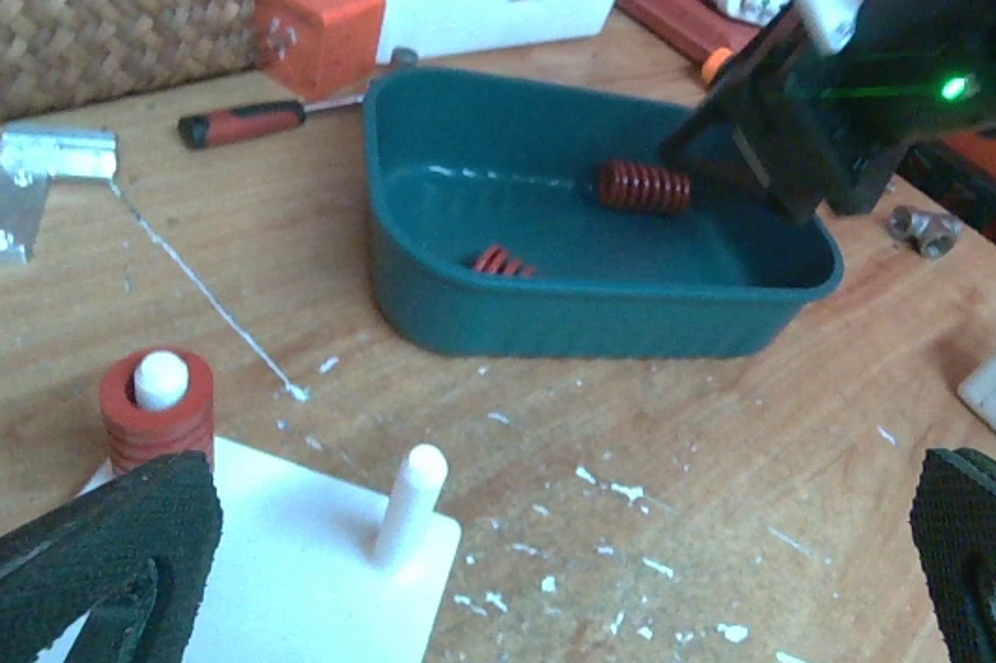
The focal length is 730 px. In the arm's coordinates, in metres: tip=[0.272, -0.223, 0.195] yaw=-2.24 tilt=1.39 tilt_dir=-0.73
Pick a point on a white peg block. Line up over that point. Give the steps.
White peg block: at (322, 576)
Spot straight below the gripper: below the picture
Error right in the picture ~ -0.032 m
Error up in the picture ~ 0.064 m
Picture right, in the arm's axes = (cos(yaw), sin(yaw)) = (cos(-2.24), sin(-2.24)) = (-0.620, -0.784)
Picture up, in the arm's axes = (-sin(yaw), cos(yaw)) = (0.784, -0.620)
Move = error right * picture right + error up * picture up = -0.032 * (-0.620, -0.784) + 0.064 * (0.784, -0.620) = (0.070, -0.015) m
Goal = tip + move = (0.272, -0.223) + (0.070, -0.015) = (0.342, -0.238) m
Length of the move = sqrt(0.070**2 + (-0.015)**2) = 0.072 m
Already lined up (within 0.02 m)? 0.072 >= 0.02, so no
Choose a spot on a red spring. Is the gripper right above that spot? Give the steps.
Red spring: at (137, 428)
Spot straight below the gripper: below the picture
Error right in the picture ~ -0.090 m
Error up in the picture ~ 0.070 m
Picture right, in the arm's axes = (cos(yaw), sin(yaw)) = (cos(-2.24), sin(-2.24)) = (-0.620, -0.784)
Picture up, in the arm's axes = (-sin(yaw), cos(yaw)) = (0.784, -0.620)
Move = error right * picture right + error up * picture up = -0.090 * (-0.620, -0.784) + 0.070 * (0.784, -0.620) = (0.111, 0.027) m
Goal = tip + move = (0.272, -0.223) + (0.111, 0.027) = (0.383, -0.196) m
Length of the move = sqrt(0.111**2 + 0.027**2) = 0.114 m
Lined up (within 0.02 m)? 0.114 >= 0.02, so no
